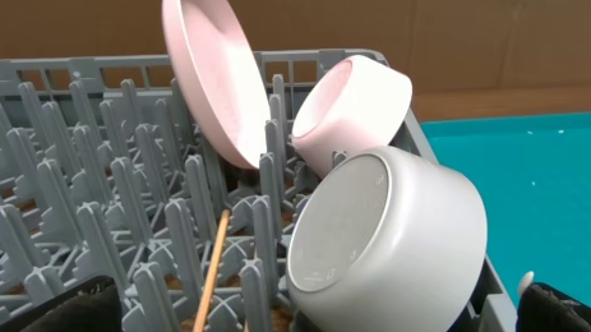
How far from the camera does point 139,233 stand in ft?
1.097

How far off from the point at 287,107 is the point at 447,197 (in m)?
0.323

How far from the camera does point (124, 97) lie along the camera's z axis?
475 mm

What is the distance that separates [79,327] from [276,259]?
0.703 feet

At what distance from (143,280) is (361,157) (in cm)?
13.0

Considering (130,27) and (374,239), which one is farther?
(130,27)

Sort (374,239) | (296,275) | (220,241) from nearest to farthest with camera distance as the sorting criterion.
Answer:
(374,239), (296,275), (220,241)

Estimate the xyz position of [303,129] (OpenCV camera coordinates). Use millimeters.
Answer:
(7, -30, 346)

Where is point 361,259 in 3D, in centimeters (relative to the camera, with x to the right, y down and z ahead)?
(3.0, 4.1, 18.3)

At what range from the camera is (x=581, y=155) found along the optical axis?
43.5 centimetres

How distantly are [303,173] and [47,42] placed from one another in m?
0.449

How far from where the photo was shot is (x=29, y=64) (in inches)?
19.02

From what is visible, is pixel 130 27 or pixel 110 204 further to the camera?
pixel 130 27

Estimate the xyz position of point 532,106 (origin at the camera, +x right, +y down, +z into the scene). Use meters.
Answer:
(0.328, -0.082, 0.547)

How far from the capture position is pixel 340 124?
12.29 inches

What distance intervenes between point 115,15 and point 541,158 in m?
0.565

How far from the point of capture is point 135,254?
0.335 meters

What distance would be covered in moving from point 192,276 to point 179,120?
233 millimetres

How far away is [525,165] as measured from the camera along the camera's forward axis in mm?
424

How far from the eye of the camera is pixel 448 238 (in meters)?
0.181

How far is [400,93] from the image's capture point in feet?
1.042

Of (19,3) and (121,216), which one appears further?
(19,3)

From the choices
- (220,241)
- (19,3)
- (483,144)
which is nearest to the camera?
(220,241)
